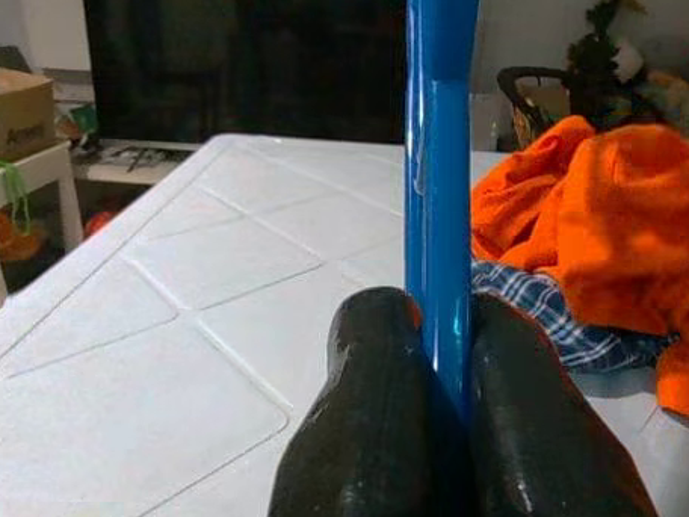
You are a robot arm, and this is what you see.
Need the farther of the spot at (183, 289) and the spot at (281, 224) from the camera.
Answer: The spot at (281, 224) is further.
Need the farther of the spot at (275, 275) and the spot at (3, 342) from the camera.
Answer: The spot at (275, 275) is further.
Need the farther of the spot at (114, 310) and the spot at (650, 298) from the camera.
Answer: The spot at (114, 310) is further.
How far into the scene is the spot at (12, 309), counting from the camera?
Answer: Its depth is about 350 millimeters.
Give me the direct distance from the spot at (183, 289) to the spot at (275, 275).
Answer: Looks like 59 millimeters.
